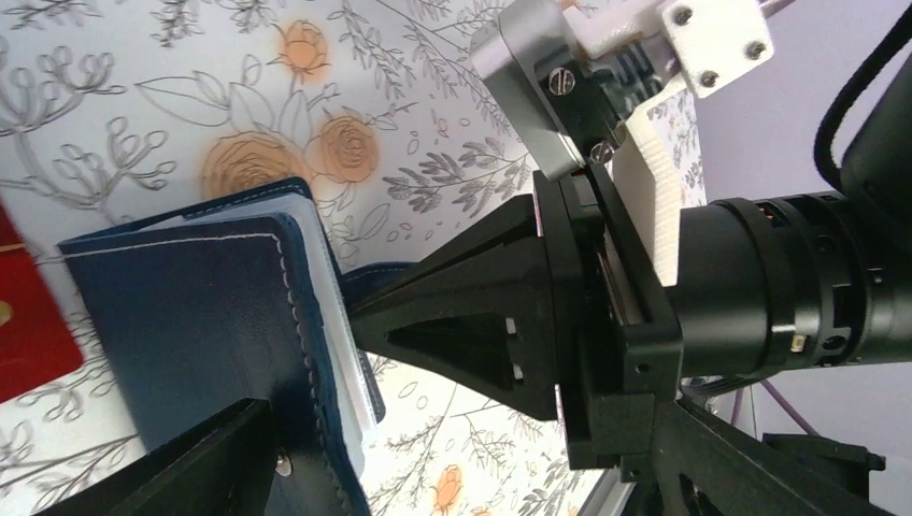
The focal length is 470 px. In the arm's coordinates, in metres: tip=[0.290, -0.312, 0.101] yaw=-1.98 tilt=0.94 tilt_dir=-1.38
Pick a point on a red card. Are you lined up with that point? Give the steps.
Red card: at (39, 349)
Where the gripper would land if lowered vertically: (261, 366)
Offset right in the picture ≈ -0.058 m
Offset up in the picture ≈ 0.013 m
Picture right, in the arm's axes = (cos(yaw), sin(yaw)) = (cos(-1.98), sin(-1.98)) = (-0.398, -0.917)
Picture up, in the arm's axes = (-sin(yaw), cos(yaw)) = (0.917, -0.398)
Move = offset right × picture right + offset up × picture up = -0.058 × (-0.398, -0.917) + 0.013 × (0.917, -0.398) = (0.035, 0.048) m
New position = tip + move = (0.290, -0.312) + (0.035, 0.048) = (0.325, -0.264) m
Length of the move = √(0.035² + 0.048²) = 0.059 m
Lined up (within 0.02 m)? 0.059 ≥ 0.02, so no
